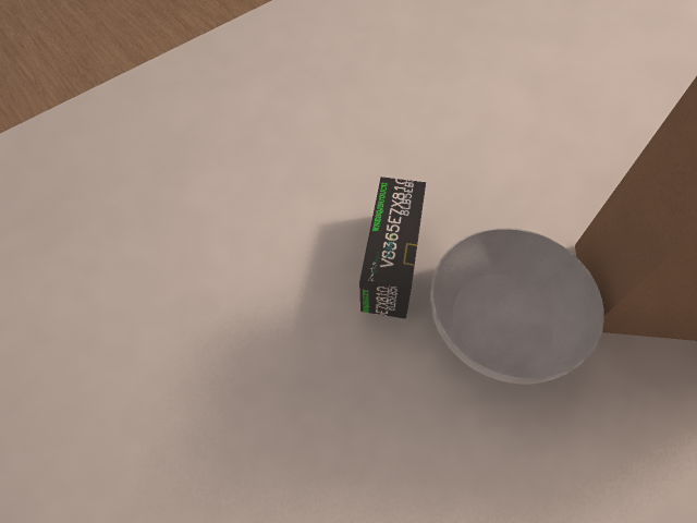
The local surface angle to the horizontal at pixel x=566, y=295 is 51 degrees.
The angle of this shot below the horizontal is 60 degrees.
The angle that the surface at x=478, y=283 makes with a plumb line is 89 degrees.
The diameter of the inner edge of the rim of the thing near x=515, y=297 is 9 centimetres.
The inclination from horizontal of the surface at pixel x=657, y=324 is 90 degrees.
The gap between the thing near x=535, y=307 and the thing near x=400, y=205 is 1 centimetre.
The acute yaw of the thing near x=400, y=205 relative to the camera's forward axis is 15 degrees.
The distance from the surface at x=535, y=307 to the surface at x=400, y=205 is 11 centimetres.
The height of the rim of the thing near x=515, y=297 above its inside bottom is 3 centimetres.
